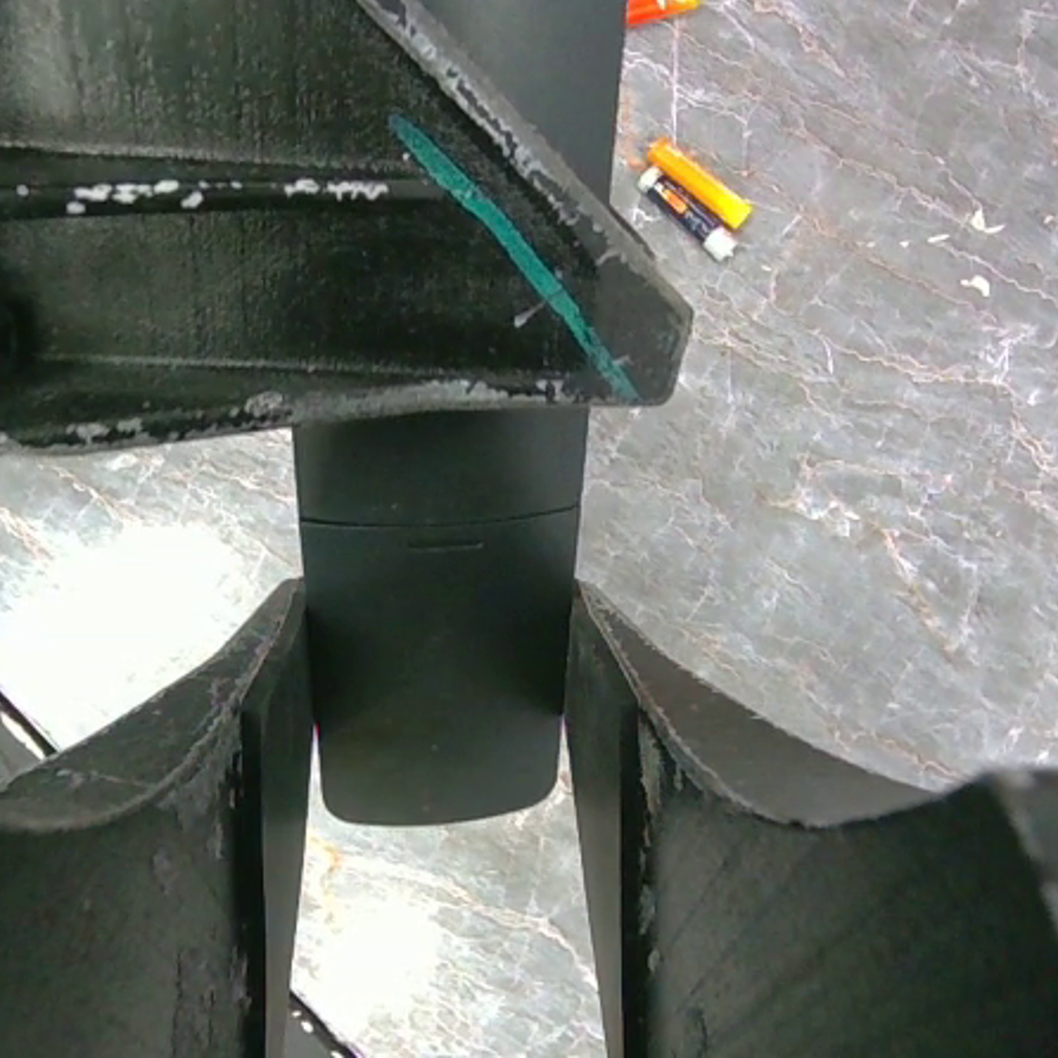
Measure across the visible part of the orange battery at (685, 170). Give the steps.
True size ≈ 4.3 cm
Endpoints: (653, 144), (745, 220)
Size in pixels = sqrt((745 - 653)^2 + (220 - 144)^2) = 119 px
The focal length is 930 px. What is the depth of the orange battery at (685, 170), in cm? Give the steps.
Depth = focal length * true size / size in pixels = 930 * 4.3 / 119 = 33.6 cm
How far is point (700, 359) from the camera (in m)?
0.34
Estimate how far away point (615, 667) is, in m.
0.10
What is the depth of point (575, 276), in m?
0.10
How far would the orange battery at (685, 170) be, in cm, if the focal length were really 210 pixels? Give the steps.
Depth = focal length * true size / size in pixels = 210 * 4.3 / 119 = 7.6 cm
